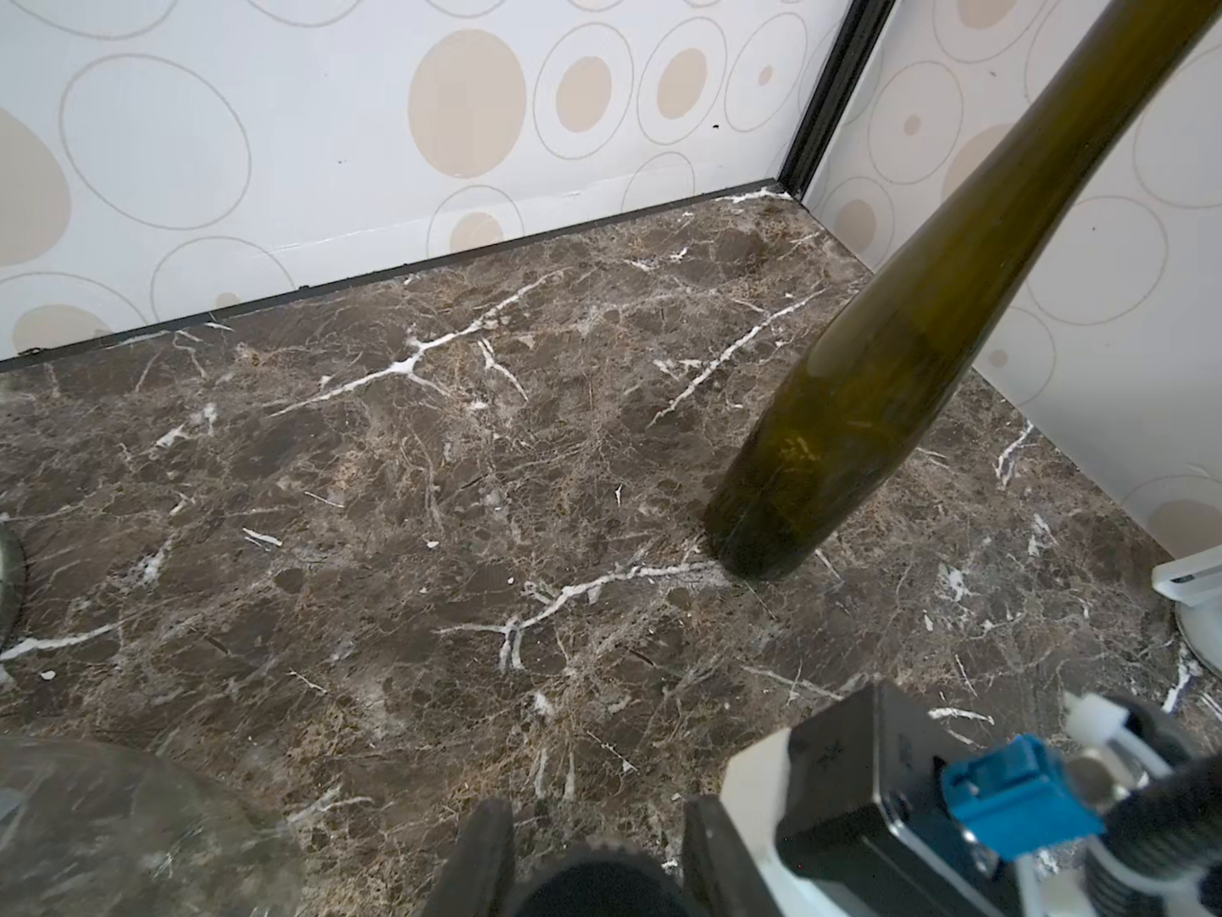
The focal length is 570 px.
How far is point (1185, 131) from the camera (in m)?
0.44
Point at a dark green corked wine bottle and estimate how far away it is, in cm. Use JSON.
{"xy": [858, 400], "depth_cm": 27.3}
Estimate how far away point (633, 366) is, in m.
0.49
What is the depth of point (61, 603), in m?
0.32
